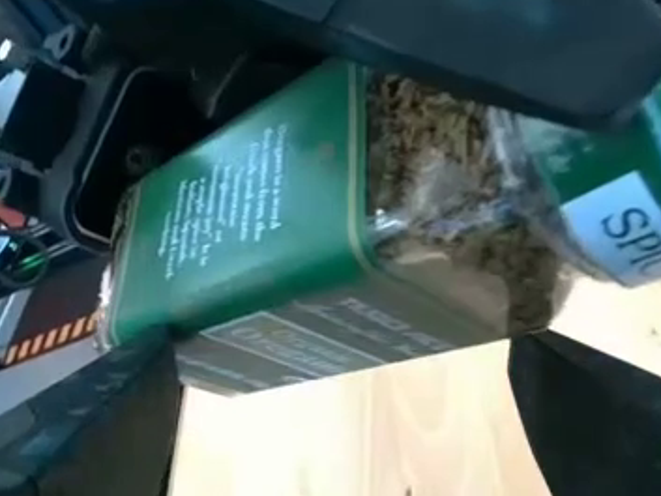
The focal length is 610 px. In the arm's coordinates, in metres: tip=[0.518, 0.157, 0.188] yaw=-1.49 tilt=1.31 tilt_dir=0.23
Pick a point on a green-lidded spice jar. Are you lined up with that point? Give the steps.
Green-lidded spice jar: at (405, 223)
Spot straight below the gripper: (350, 356)
Gap right in the picture: about 0.022 m
Gap up in the picture: about -0.014 m (measured parallel to the ground, though from here the point appears above the landing spot)
Picture right, in the arm's axes = (cos(yaw), sin(yaw)) = (cos(-1.49), sin(-1.49)) = (0.081, -0.997)
Picture up, in the arm's axes = (-sin(yaw), cos(yaw)) = (0.997, 0.081)
Move = gap right * picture right + gap up * picture up = 0.022 * (0.081, -0.997) + (-0.014) * (0.997, 0.081) = (-0.012, -0.023) m
New position = tip + move = (0.518, 0.157) + (-0.012, -0.023) = (0.506, 0.134) m
Length of the move = sqrt((-0.012)^2 + (-0.023)^2) = 0.026 m
Lined up (within 0.02 m)? 0.026 >= 0.02, so no
